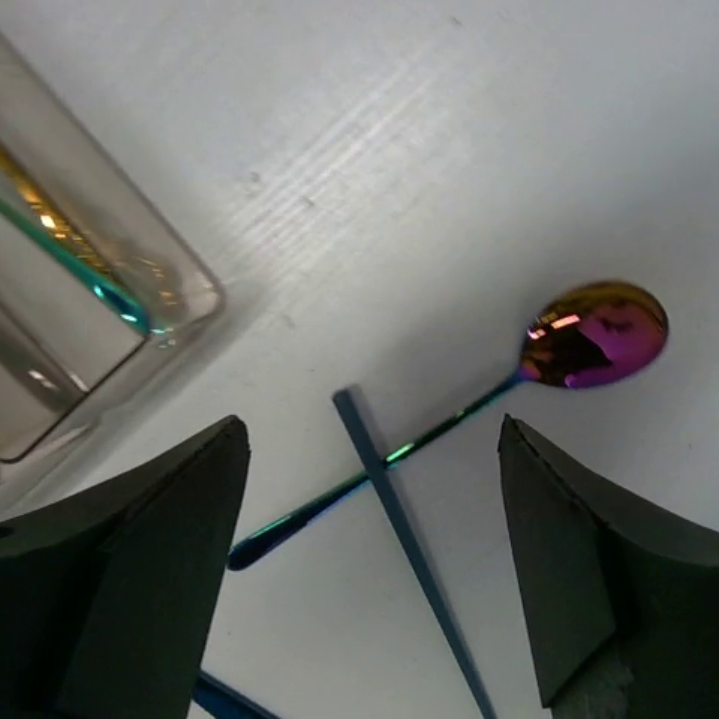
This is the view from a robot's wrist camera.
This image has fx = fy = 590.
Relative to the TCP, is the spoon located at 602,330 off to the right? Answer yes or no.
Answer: Yes.
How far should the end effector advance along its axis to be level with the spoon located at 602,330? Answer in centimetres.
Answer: 5.6
